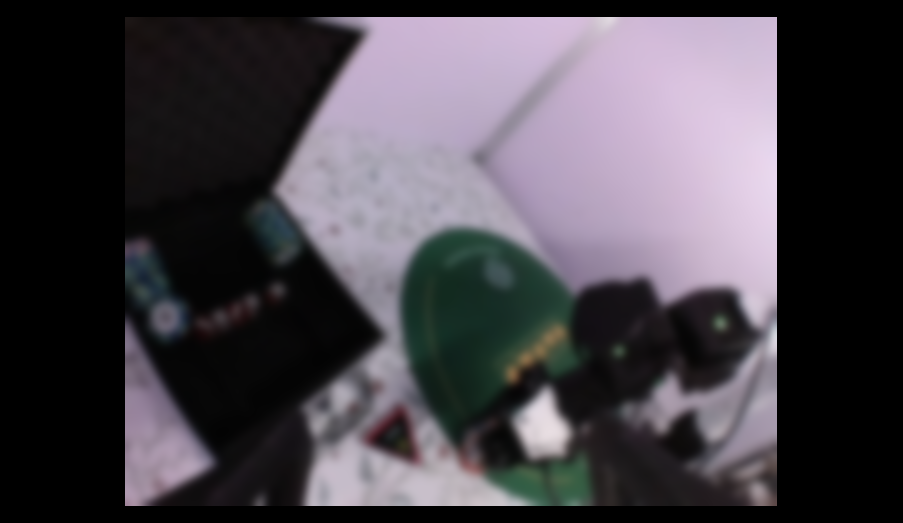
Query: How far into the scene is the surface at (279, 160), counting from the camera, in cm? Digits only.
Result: 31.8
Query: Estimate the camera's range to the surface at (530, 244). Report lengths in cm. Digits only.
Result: 74.5
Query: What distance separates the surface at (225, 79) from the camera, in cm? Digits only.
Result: 18.9
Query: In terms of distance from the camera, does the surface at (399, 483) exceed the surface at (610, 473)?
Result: yep
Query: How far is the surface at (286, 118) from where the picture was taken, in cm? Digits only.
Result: 27.7
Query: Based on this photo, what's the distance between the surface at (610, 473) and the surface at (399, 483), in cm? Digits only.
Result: 25.4
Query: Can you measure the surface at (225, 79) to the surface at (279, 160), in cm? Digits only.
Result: 13.3
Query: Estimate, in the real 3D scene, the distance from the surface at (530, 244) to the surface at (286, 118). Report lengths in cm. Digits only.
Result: 58.0
